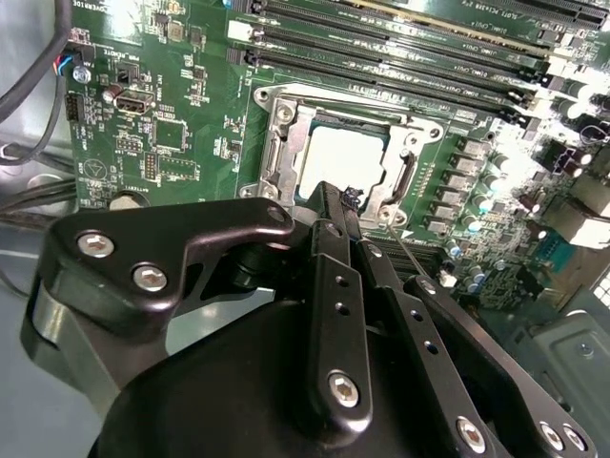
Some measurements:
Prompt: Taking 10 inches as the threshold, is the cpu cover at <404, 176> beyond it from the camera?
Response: Nope.

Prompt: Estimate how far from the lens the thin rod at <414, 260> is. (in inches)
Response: 9.6 inches.

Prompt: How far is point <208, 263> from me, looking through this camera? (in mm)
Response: 93 millimeters.

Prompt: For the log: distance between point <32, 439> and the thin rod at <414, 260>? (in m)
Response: 0.213 meters.

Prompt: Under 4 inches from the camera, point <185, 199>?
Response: Nope.

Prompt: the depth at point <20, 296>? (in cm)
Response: 20.3 centimeters.

